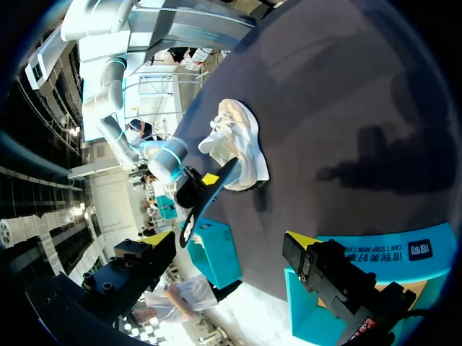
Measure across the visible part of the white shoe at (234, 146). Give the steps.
Physical size: about 14.2 cm
Endpoints: (216, 159), (257, 131)
Size in pixels = sqrt((257 - 216)^2 + (159 - 131)^2) = 50 px
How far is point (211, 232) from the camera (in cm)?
60.8
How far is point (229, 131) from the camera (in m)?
0.377
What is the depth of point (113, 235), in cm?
532.1
